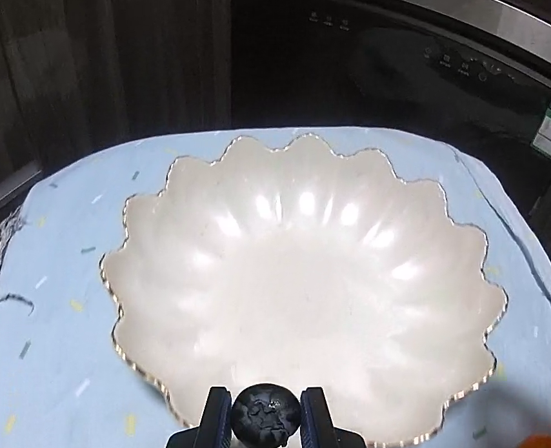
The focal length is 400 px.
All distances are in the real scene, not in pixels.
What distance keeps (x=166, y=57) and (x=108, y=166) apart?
1.044ft

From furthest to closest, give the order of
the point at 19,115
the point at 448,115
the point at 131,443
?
the point at 448,115 > the point at 19,115 > the point at 131,443

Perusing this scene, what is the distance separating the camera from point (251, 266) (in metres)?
0.328

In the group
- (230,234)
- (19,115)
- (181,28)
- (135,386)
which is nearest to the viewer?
(135,386)

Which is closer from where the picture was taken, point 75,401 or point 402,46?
point 75,401

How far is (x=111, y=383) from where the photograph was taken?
0.811ft

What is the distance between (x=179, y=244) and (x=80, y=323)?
4.05 inches

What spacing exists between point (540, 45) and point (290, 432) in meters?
0.517

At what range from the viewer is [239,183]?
1.159ft

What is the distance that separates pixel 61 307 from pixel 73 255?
5.7 cm

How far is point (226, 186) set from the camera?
0.348 m

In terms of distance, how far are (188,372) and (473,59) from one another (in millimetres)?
506

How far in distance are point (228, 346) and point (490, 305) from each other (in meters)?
0.193

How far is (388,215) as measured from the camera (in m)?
0.346

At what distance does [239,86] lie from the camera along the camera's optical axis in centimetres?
75.1

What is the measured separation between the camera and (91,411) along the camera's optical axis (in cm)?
23.0

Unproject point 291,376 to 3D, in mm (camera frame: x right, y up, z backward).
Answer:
(11, -104, -259)

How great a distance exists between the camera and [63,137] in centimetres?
54.6

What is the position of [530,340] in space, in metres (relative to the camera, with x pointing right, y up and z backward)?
(0.231, -0.092, -0.290)

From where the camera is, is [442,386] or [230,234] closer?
[442,386]

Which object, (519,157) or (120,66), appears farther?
(120,66)

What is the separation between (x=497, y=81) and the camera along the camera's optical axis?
0.448 metres

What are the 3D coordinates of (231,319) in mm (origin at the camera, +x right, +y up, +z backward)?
(-33, -71, -289)
